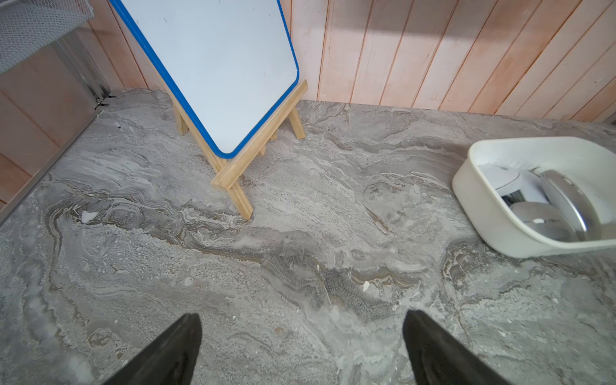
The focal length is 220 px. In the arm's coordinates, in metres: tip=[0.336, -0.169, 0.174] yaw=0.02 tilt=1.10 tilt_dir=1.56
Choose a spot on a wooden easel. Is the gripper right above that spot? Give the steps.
Wooden easel: pixel (229, 169)
Where the gripper would land: (293, 345)
Offset right in the picture ~ -0.075 m
Offset up in the picture ~ 0.149 m
Picture right, in the arm's axes = (cos(yaw), sin(yaw)) = (cos(0.02), sin(0.02)) = (1.000, 0.020)
Picture up, in the arm's axes = (-sin(yaw), cos(yaw)) = (-0.020, 1.000)
Move = offset right * picture right + offset up * picture up = -0.075 * (1.000, 0.020) + 0.149 * (-0.020, 1.000) = (-0.078, 0.147) m
Goal = tip + move = (0.336, -0.169) + (-0.078, 0.147) = (0.258, -0.022) m
Length of the move = sqrt((-0.078)**2 + 0.147**2) = 0.166 m
Lined up (within 0.02 m)? 0.166 >= 0.02, so no
